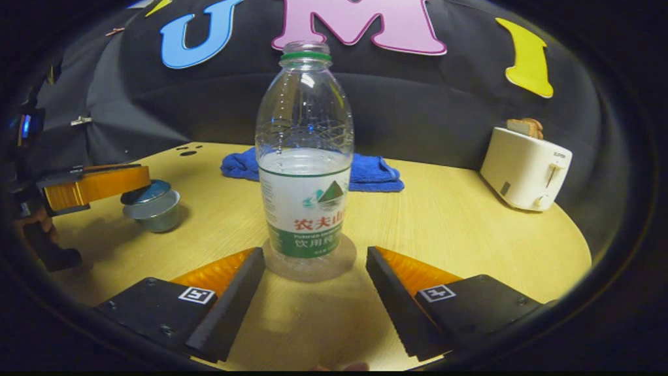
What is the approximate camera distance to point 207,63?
0.374 meters

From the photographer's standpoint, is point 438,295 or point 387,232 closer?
point 438,295

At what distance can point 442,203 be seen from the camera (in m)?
0.317

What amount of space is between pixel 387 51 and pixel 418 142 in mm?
290

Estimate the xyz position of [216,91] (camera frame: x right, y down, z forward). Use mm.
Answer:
(-360, -346, 461)

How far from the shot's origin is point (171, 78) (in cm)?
33.8

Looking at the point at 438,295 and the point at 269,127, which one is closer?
the point at 438,295

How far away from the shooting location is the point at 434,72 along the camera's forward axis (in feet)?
1.118

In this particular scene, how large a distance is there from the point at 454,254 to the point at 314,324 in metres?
0.188

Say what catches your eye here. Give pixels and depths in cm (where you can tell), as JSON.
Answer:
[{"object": "wooden table", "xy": [457, 223], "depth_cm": 25.9}, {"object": "teacup", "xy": [155, 214]}, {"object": "white toaster", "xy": [524, 166]}, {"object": "round coaster", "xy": [309, 267], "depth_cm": 16.7}, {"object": "folded blue towel", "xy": [375, 173]}]

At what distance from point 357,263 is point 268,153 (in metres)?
0.143

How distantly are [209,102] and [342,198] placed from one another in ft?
2.006

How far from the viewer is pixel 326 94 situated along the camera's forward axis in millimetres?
108

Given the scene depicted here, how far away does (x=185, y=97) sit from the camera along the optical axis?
0.418m

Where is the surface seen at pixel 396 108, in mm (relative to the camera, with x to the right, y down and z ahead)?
(163, -224, 443)

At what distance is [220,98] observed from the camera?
0.482 metres

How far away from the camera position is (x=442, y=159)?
51.3 cm
